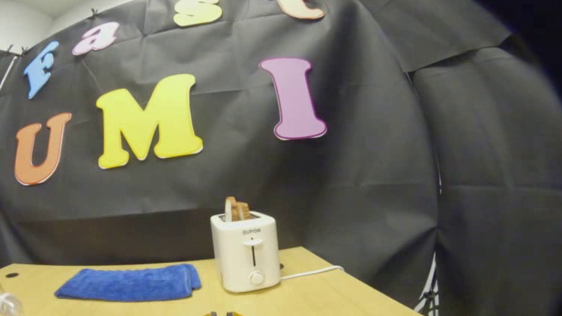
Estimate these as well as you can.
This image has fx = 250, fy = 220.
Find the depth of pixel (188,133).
72.1 centimeters
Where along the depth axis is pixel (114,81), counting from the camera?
73.7 centimeters
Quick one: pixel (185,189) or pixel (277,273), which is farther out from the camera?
pixel (185,189)
